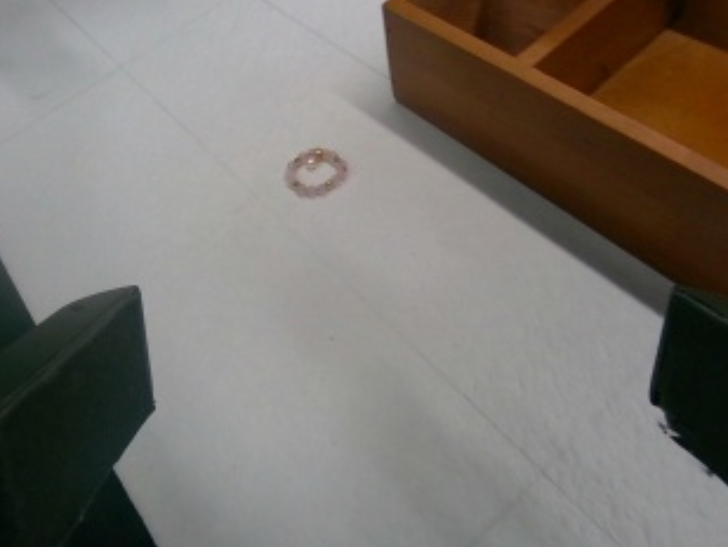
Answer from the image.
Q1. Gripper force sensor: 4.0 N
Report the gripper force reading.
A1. 4.0 N

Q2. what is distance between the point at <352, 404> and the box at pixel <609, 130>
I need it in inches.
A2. 4.9 in

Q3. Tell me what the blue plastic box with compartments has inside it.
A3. The box with compartments is brown and looks wooden, not blue plastic, and the part of it in view looks empty.

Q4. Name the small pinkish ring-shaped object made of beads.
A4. A beaded bracelet

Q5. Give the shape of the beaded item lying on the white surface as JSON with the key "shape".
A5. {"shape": "ring"}

